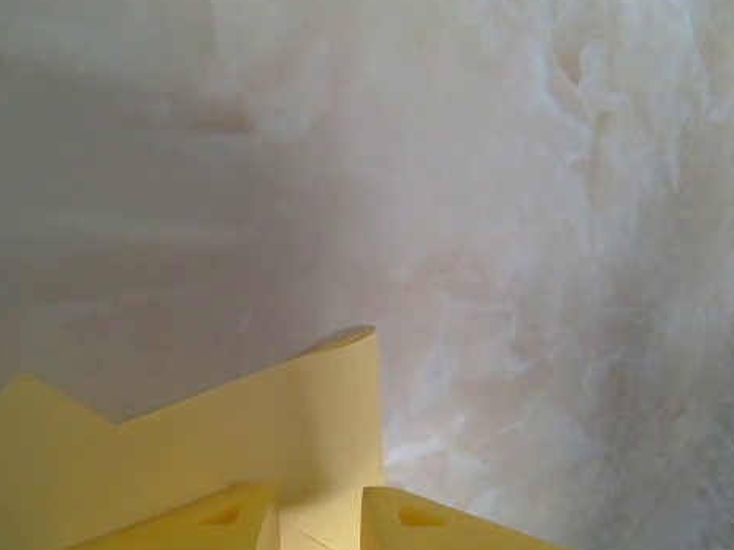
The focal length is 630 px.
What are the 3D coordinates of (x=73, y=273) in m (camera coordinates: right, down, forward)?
(-0.033, 0.000, 0.067)

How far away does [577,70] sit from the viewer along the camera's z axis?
5.38 inches

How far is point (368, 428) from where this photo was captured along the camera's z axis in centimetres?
10.7

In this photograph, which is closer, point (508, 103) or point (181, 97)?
point (181, 97)

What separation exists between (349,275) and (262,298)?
0.66 inches

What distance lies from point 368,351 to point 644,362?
0.407ft

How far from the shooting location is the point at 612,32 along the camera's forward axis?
14.5cm

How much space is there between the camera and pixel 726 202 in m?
0.224

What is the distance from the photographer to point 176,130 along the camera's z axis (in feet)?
0.240

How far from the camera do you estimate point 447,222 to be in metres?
0.114

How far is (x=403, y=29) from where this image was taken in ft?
0.320

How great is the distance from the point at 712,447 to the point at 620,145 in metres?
0.172

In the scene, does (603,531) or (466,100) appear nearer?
(466,100)

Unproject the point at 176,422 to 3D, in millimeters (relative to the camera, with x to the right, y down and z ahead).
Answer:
(-25, 19, 79)

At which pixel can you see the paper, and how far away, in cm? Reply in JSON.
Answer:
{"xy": [216, 439], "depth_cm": 8.4}

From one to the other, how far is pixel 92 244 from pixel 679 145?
17.0 centimetres

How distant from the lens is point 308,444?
9.7 cm
